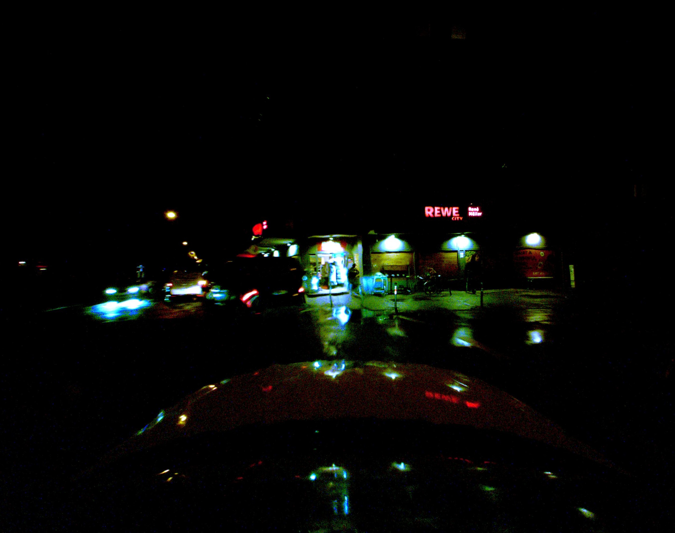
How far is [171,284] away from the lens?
14535mm

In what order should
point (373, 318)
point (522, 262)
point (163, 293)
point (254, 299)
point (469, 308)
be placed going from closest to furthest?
point (254, 299), point (469, 308), point (373, 318), point (522, 262), point (163, 293)

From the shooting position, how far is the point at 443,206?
1536cm

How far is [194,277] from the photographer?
15273 millimetres

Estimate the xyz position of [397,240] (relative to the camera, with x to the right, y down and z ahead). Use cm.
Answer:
(327, -142, 1496)

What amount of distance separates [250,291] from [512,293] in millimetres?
12725

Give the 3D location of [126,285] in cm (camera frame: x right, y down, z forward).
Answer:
(-1585, 152, 1859)

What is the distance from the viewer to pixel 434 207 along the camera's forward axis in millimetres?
13185

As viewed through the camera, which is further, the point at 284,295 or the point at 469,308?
the point at 469,308

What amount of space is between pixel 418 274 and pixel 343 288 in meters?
5.04

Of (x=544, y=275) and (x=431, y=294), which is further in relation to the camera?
(x=544, y=275)

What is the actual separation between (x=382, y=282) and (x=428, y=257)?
321 centimetres

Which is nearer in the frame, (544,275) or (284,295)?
(284,295)

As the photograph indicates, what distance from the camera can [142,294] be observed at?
19.0 metres

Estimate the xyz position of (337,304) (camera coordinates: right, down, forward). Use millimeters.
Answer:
(-227, 1717, 11247)

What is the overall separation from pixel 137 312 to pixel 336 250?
33.2ft

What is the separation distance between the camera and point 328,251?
51.6 ft

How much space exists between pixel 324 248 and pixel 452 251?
779 centimetres

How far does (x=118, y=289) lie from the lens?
18.1 metres

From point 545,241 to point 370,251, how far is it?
11076mm

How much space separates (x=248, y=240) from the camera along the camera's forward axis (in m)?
30.6

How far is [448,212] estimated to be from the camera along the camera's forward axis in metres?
13.2

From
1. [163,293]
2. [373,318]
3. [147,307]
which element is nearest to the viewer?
[147,307]
